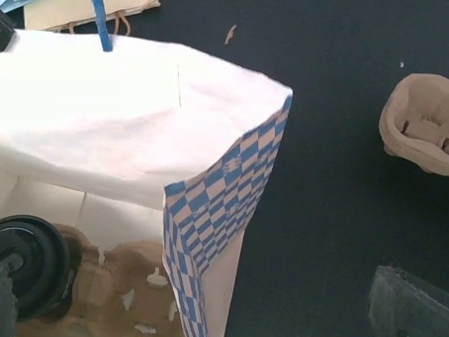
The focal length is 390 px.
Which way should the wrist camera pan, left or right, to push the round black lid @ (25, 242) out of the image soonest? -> right
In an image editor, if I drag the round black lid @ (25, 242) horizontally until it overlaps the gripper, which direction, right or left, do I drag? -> right
